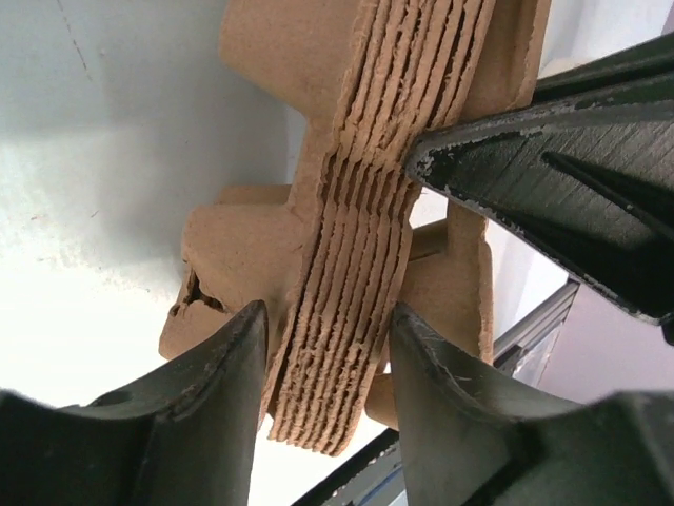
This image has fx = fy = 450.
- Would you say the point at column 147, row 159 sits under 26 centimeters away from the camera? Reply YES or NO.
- YES
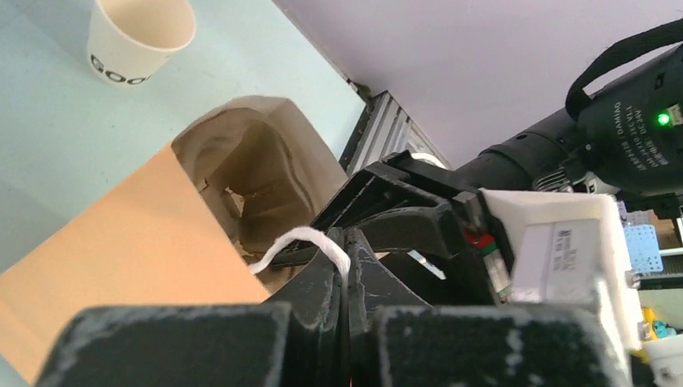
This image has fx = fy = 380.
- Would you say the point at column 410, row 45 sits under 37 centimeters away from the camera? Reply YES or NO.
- NO
